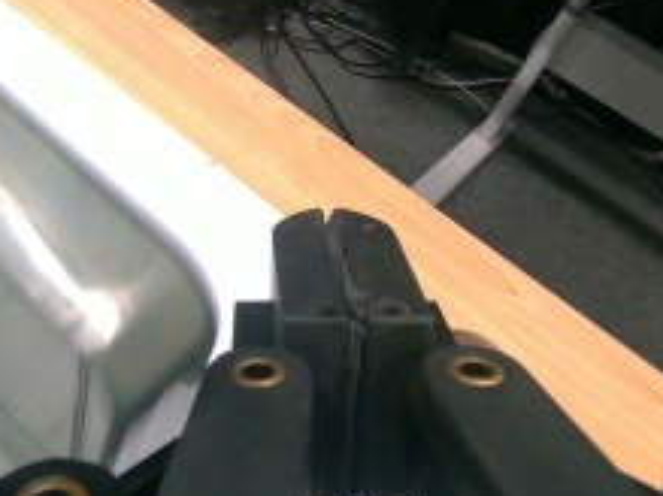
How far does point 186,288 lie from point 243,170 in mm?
102

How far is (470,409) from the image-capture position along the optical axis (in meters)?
0.067

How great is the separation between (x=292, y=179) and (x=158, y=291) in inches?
4.76

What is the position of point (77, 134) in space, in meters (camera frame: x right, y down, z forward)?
(-0.116, -0.052, 0.288)

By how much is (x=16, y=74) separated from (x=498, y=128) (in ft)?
4.643

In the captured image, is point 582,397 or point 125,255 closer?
point 125,255

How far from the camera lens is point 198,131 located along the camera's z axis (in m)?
0.348

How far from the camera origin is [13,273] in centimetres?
23.4

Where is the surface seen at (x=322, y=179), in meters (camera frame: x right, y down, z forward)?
(-0.006, -0.037, 0.360)

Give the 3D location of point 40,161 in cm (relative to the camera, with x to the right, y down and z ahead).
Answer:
(-12.4, -3.7, 27.0)

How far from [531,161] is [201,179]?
1515 millimetres

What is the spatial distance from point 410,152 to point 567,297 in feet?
1.521

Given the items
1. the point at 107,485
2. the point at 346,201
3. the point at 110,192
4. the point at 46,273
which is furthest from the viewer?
the point at 346,201

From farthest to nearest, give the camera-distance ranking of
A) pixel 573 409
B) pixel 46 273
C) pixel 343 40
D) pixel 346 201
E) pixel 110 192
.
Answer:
pixel 343 40 > pixel 346 201 > pixel 573 409 > pixel 110 192 > pixel 46 273

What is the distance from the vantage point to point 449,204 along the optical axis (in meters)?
1.470

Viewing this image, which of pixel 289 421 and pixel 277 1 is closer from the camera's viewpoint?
pixel 289 421

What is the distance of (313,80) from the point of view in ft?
5.203

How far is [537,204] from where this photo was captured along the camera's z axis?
5.212 ft

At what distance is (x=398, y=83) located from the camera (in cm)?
172.0

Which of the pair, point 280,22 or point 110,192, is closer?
point 110,192

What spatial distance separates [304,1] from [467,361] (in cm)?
184.3

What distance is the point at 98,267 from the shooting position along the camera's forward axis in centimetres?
24.9

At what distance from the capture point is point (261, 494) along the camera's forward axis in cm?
5.5
